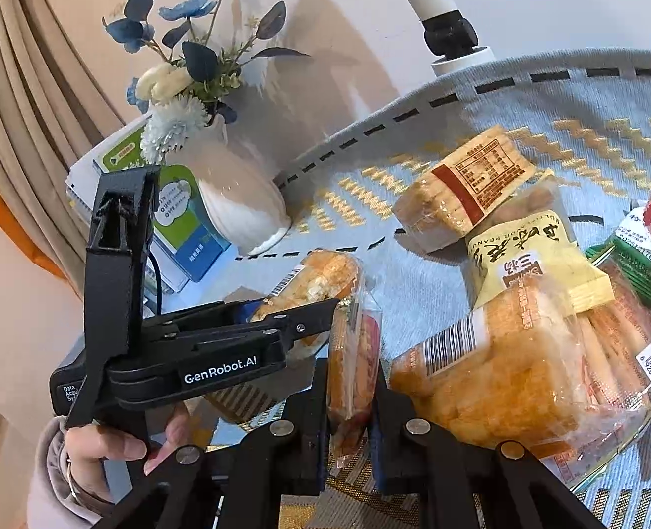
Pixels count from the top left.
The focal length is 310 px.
How far into the scene is the surface at <503, 162>, counting from the camera?
(a) 14 cm
(b) 26 cm
Answer: a
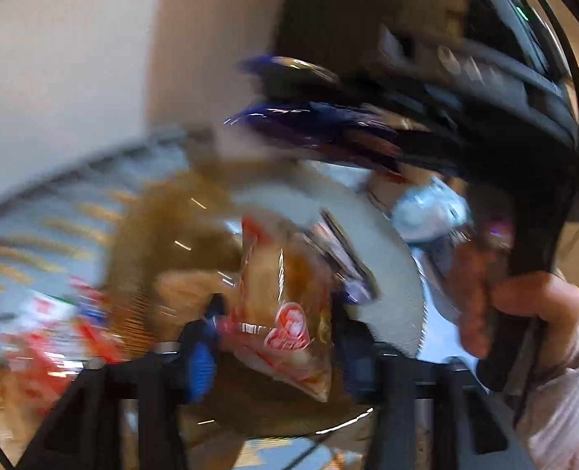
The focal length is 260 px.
How far into the scene is the surface at <92, 163>, counting from the camera?
(a) 39 cm
(b) 18 cm
Answer: b
